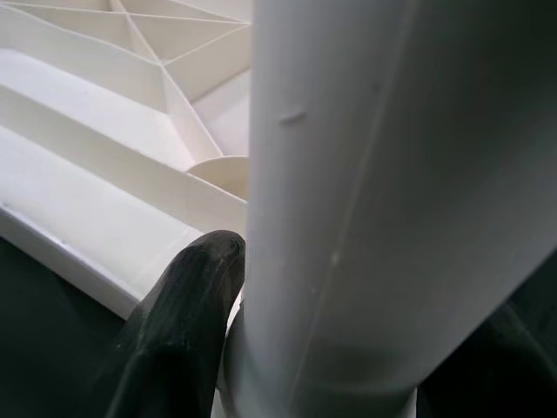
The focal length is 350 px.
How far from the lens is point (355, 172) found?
44 mm

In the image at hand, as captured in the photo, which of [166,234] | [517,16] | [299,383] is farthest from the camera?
[166,234]

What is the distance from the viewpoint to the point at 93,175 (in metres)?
0.201

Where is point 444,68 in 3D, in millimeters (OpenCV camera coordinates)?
(18, -15, 38)

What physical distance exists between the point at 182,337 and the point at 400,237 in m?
0.037

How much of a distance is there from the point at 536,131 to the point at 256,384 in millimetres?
58

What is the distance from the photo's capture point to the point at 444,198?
0.044 m

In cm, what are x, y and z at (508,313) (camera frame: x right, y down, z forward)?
(4.1, 2.0, 6.3)

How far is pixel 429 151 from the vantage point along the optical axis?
4.1 cm

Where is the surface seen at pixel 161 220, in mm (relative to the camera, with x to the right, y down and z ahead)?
(-61, 9, 183)

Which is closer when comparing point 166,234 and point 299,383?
point 299,383

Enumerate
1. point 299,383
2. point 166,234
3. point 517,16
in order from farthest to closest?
point 166,234
point 299,383
point 517,16

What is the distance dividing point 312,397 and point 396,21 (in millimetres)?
56

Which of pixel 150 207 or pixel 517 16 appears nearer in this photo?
pixel 517 16

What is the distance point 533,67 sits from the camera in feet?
0.123

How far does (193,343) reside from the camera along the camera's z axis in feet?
0.186

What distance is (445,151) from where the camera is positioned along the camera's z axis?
0.041m

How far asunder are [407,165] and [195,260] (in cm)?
4.5

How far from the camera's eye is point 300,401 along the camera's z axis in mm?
59

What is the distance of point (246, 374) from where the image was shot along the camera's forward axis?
0.209 feet

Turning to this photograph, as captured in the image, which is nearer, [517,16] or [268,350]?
[517,16]
